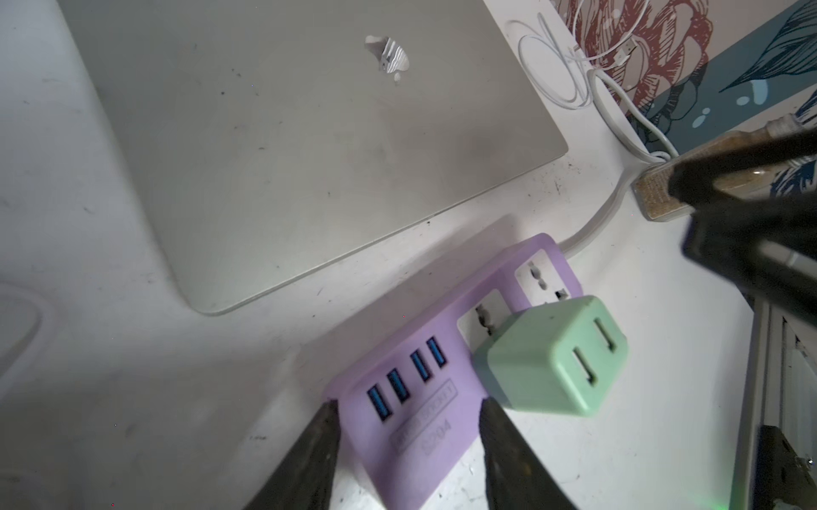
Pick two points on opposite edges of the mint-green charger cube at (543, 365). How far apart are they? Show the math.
Real size: about 5.7 cm
Opposite edges: (482, 383), (626, 342)
Size in pixels = sqrt((626 - 482)^2 + (383 - 342)^2) = 150 px
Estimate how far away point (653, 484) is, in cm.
19.9
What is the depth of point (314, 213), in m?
0.138
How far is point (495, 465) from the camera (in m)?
0.080
